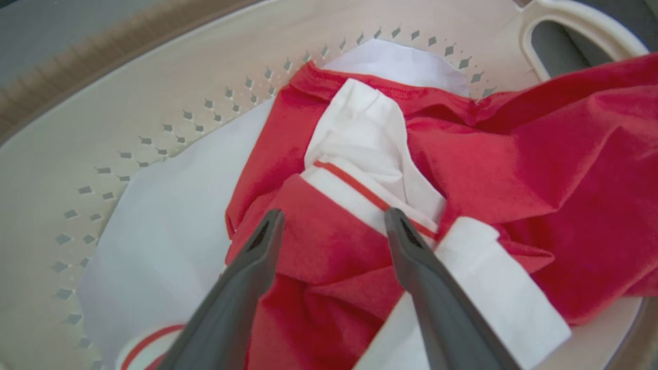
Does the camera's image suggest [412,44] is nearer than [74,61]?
No

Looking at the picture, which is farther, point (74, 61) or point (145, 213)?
point (145, 213)

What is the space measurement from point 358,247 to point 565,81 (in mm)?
129

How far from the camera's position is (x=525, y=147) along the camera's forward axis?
131 mm

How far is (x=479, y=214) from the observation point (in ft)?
0.380

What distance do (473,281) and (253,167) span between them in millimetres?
128

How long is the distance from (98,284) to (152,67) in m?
0.123

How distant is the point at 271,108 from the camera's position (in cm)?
17.1

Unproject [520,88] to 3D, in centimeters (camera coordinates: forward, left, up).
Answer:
(15.1, -11.7, 6.6)

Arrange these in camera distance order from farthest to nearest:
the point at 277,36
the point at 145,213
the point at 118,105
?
the point at 145,213, the point at 277,36, the point at 118,105

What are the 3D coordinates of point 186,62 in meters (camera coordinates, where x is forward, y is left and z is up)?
(0.117, 0.068, 0.063)

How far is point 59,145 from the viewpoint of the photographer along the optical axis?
0.105 meters

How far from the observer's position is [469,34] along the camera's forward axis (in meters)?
0.151

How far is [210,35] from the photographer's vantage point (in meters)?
0.113

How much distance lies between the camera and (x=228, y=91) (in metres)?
0.150

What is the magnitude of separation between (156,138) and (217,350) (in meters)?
0.134

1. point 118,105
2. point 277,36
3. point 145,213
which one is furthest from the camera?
point 145,213

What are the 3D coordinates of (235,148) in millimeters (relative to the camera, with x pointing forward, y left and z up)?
(173, 65, 33)

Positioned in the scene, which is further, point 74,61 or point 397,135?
point 397,135

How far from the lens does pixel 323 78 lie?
166mm

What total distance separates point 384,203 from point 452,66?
0.127m

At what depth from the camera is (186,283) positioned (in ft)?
0.515

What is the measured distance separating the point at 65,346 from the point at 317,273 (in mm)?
122
